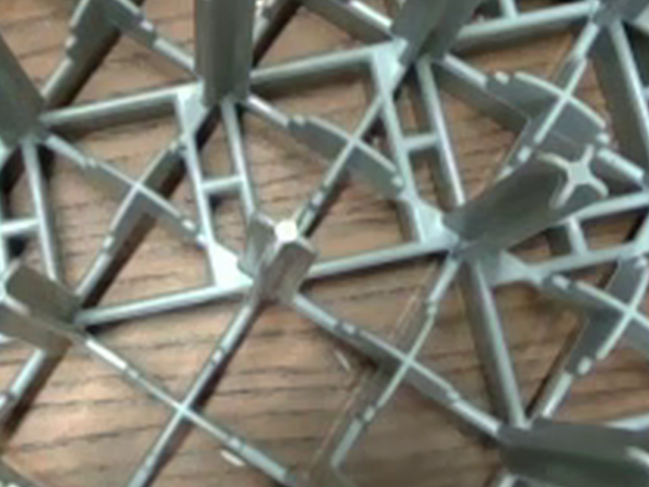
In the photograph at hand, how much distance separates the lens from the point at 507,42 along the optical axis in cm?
27.2

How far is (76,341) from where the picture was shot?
0.784ft

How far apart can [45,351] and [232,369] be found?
0.151 ft

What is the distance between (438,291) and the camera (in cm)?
25.3

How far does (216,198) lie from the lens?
25.6cm

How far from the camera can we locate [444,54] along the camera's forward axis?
0.258m

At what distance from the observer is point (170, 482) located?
249 millimetres

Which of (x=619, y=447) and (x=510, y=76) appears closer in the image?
(x=619, y=447)

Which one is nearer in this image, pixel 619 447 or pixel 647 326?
pixel 619 447

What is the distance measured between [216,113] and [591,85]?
0.098 metres

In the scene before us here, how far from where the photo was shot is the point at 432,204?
0.264 meters

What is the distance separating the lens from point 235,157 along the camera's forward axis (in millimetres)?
254

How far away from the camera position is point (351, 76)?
266 mm

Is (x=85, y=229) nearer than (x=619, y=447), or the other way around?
(x=619, y=447)

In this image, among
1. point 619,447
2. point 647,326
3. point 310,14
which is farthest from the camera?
point 310,14

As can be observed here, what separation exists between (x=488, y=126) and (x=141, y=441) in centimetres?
11.9

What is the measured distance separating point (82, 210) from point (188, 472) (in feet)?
0.230

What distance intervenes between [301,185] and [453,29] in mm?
54

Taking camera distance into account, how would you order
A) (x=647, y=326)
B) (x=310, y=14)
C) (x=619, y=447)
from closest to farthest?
(x=619, y=447) < (x=647, y=326) < (x=310, y=14)

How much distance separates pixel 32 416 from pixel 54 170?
0.062m

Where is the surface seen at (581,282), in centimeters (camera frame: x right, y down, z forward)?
(6.2, 0.9, 26.0)

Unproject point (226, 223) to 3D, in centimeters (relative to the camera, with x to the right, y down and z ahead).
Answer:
(-2.5, -0.5, 25.6)

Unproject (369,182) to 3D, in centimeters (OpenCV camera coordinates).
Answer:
(1.1, -1.6, 25.9)
